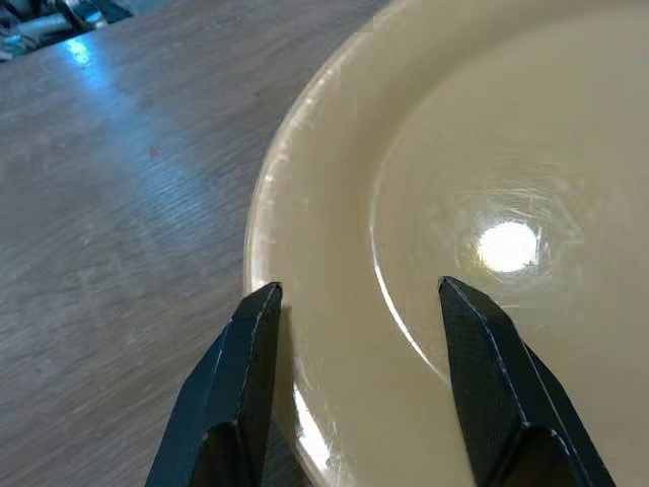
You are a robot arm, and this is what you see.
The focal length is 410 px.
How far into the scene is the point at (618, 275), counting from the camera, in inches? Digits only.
4.4
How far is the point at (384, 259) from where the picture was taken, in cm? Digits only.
12.5
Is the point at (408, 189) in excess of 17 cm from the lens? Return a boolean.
False
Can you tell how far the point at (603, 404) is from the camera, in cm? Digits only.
9.5
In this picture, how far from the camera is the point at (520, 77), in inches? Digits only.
5.5
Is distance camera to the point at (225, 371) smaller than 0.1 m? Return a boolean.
True
